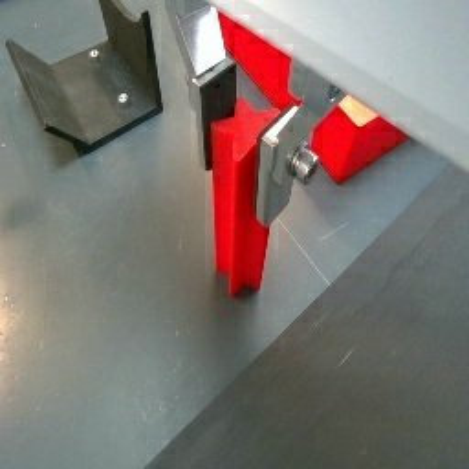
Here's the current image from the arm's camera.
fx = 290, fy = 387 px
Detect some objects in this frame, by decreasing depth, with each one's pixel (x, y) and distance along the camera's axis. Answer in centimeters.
- black metal bracket: [98, 94], 29.3 cm
- red block: [343, 147], 23.5 cm
- red block: [240, 239], 17.4 cm

